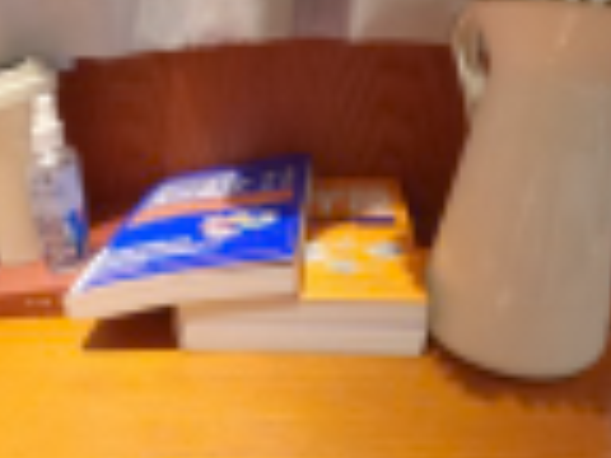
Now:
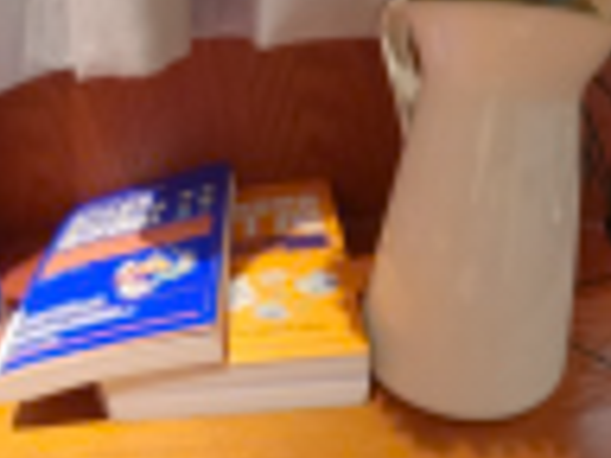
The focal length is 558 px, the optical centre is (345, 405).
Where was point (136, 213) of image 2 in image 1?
[223, 184]
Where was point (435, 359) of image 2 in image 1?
[489, 312]
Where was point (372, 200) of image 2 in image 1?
[437, 203]
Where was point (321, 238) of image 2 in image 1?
[390, 219]
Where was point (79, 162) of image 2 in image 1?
[172, 140]
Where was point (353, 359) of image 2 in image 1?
[413, 308]
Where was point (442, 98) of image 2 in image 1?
[502, 82]
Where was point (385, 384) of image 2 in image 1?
[440, 340]
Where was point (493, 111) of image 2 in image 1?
[546, 89]
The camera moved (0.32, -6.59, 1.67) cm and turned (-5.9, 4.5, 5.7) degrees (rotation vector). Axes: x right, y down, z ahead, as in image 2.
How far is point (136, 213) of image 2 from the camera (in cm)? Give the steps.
In image 1: (223, 184)
Lens distortion: too large to triangulate
Estimated depth ≈ 37.2 cm
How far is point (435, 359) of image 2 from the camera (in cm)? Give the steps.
In image 1: (489, 312)
Lens distortion: small
With the camera's turn undone = (489, 312) rotated by (5.9, -4.5, -5.7) degrees = (433, 242)
Disparity in y = 242 - 359 = -117 px
Pixels from centre = 242 - 405 = -163 px
Depth = (focal length × move down - pixels from centre × move ahead) / disparity = (558 × (-6.59) - (-163) × 1.67) / (-117) = (-3677.22 - (-272.21)) / (-117) = -3405.01 / (-117) = 29.1 cm
